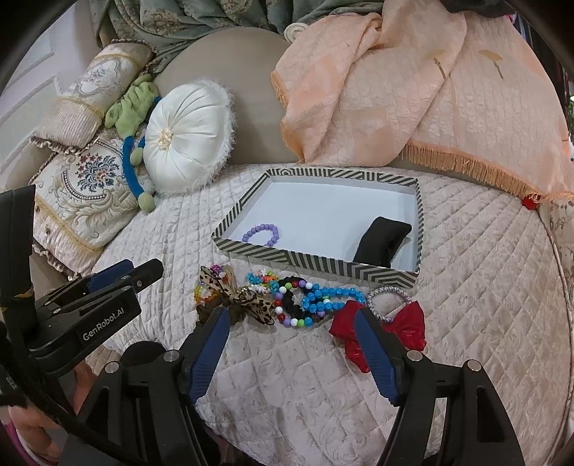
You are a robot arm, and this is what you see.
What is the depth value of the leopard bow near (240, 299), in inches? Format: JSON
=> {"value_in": 11}
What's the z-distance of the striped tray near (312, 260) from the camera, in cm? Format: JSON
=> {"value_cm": 30}
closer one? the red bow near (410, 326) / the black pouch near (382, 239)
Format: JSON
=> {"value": "red bow"}
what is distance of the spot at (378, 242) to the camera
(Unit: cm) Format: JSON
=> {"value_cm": 28}
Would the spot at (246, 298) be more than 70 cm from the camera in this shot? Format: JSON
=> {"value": false}
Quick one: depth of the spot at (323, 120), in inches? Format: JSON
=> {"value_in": 18}
